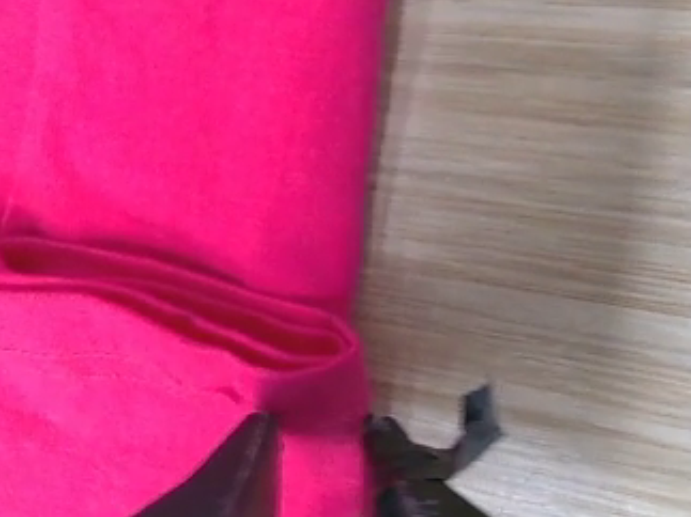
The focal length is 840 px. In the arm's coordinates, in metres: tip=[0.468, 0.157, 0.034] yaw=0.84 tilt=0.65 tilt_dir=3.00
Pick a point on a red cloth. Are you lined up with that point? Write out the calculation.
Red cloth: at (13, 92)
Spot straight below the gripper: (325, 424)
Offset right in the picture ≈ -0.064 m
Offset up in the picture ≈ 0.056 m
Picture right, in the arm's axes = (cos(yaw), sin(yaw)) = (cos(0.84), sin(0.84)) = (0.667, 0.745)
Picture up, in the arm's axes = (-sin(yaw), cos(yaw)) = (-0.745, 0.667)
Move = offset right · picture right + offset up · picture up = -0.064 · (0.667, 0.745) + 0.056 · (-0.745, 0.667) = (-0.084, -0.010) m
Target = tip + move = (0.468, 0.157) + (-0.084, -0.010) = (0.384, 0.147) m
Distance to move = √((-0.084)² + (-0.010)²) = 0.085 m
Lined up (within 0.02 m)? 0.085 ≥ 0.02, so no
